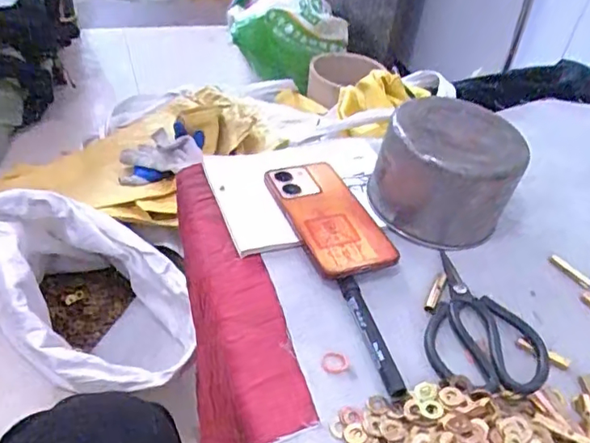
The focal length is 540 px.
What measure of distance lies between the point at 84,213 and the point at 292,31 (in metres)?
0.86

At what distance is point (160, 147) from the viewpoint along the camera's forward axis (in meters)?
0.97

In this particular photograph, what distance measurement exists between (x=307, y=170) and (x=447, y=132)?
14.9cm

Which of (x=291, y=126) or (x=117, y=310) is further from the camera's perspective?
(x=291, y=126)

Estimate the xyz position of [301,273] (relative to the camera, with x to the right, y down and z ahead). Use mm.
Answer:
(6, 46, 476)

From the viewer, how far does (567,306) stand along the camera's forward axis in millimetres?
492

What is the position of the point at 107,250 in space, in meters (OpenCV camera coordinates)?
(-0.248, 0.038, 0.720)

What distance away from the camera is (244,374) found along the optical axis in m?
0.42

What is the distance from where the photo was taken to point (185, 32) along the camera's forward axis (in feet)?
4.59

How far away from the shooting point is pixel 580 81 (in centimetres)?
89.2

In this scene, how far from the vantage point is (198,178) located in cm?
55.1

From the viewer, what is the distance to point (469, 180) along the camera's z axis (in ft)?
1.58

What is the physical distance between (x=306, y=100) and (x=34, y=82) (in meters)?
0.62

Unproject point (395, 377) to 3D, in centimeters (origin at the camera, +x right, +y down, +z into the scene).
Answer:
(7.7, 11.9, 41.4)

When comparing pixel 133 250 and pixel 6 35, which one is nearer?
pixel 133 250

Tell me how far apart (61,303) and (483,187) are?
0.74 metres

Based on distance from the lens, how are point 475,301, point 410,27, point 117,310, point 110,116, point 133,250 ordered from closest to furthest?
1. point 475,301
2. point 133,250
3. point 117,310
4. point 110,116
5. point 410,27

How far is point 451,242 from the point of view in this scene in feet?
1.73

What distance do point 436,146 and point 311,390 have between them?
238 millimetres

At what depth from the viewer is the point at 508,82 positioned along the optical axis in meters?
0.91

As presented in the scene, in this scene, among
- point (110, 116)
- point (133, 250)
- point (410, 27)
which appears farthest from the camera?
point (410, 27)

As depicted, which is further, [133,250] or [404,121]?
[133,250]
